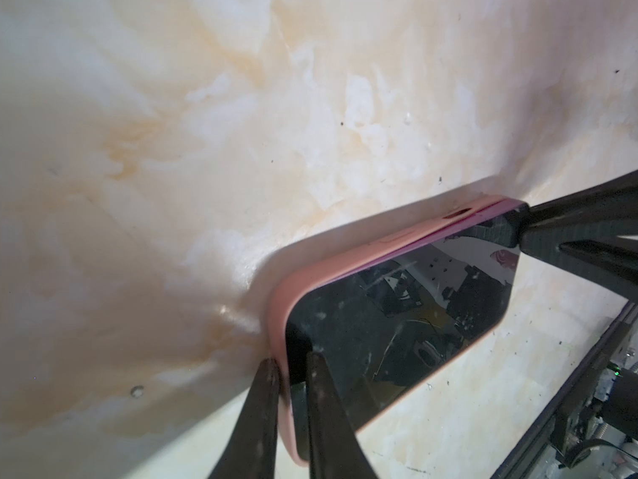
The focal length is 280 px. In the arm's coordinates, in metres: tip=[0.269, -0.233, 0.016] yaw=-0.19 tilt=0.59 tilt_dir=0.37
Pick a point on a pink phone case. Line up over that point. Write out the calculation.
Pink phone case: pixel (489, 206)
Spot straight below the gripper: (287, 377)
Error right in the image ≈ 0.111 m
Error up in the image ≈ 0.046 m
Image right, in the arm's axes = (cos(yaw), sin(yaw)) = (cos(-0.19), sin(-0.19)) = (0.982, -0.189)
Image up, in the arm's axes = (-sin(yaw), cos(yaw)) = (0.189, 0.982)
Move = error right · image right + error up · image up = 0.111 · (0.982, -0.189) + 0.046 · (0.189, 0.982) = (0.118, 0.024) m
Target = tip + move = (0.269, -0.233) + (0.118, 0.024) = (0.387, -0.209) m
Distance to move = √(0.118² + 0.024²) = 0.120 m
Lined up before the move (within 0.02 m)? 0.120 ≥ 0.02, so no
